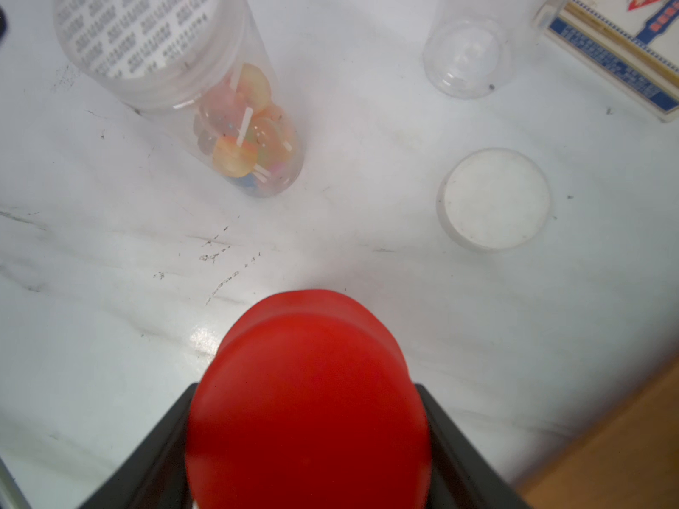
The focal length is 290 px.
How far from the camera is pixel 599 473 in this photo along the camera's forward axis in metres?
0.163

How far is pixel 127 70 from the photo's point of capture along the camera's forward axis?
0.219 feet

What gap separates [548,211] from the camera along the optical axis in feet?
0.593

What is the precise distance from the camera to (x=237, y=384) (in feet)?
0.227

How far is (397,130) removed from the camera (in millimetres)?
188

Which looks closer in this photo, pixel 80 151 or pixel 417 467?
pixel 417 467

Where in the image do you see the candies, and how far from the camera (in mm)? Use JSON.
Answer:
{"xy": [241, 131], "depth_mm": 110}

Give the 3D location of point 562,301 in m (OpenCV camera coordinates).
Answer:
(0.122, 0.024, 0.176)

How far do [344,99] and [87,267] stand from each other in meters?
0.216

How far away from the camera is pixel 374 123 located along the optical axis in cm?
18.9

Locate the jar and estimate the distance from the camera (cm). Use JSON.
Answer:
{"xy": [171, 57], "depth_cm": 6.7}

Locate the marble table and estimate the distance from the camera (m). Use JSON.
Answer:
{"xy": [82, 264], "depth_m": 0.188}

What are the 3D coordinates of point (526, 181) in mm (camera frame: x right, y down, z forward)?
(102, -38, 171)

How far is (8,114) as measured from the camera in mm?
201

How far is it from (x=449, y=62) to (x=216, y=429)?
222 millimetres

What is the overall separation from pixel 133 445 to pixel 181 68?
0.217 meters

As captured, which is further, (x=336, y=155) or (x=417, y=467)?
(x=336, y=155)

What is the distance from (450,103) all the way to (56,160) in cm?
29.4

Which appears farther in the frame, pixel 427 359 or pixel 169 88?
pixel 427 359

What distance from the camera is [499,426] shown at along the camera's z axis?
171 millimetres
